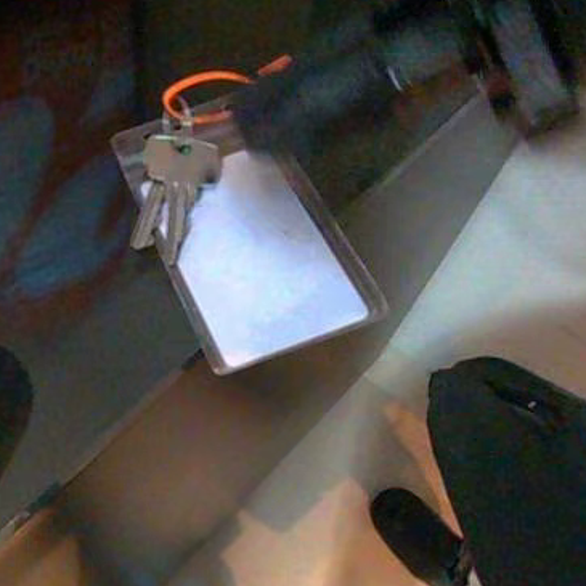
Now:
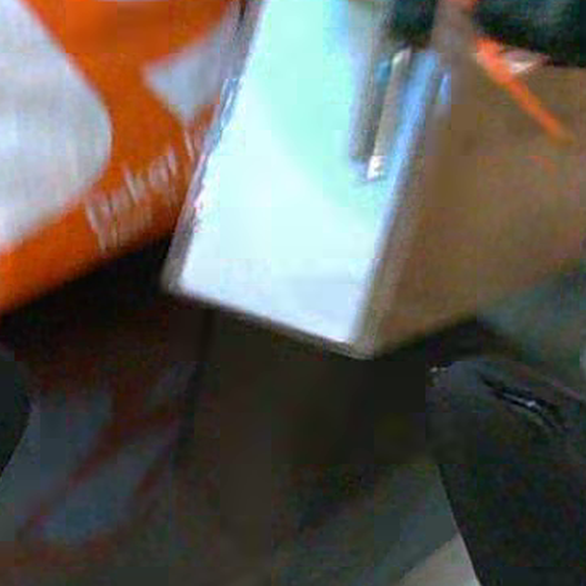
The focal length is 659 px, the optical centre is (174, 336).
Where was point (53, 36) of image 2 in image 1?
out of view
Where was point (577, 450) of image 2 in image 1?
on the gripper
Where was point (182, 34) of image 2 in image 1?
out of view
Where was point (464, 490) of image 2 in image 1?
on the gripper
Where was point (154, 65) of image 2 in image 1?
out of view
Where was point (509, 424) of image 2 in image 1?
on the gripper
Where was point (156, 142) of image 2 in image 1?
out of view
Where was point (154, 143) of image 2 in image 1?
out of view
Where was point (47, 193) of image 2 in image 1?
out of view
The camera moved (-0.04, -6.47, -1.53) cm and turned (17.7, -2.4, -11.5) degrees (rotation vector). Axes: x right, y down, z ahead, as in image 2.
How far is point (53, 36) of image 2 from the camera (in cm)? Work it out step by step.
Same point in image 1: out of view, so can't triangulate
Depth by eye: about 28.3 cm
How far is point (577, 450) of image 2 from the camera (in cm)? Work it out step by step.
Same point in image 1: it moves with the camera, so can't triangulate
Depth by eye: about 7.2 cm
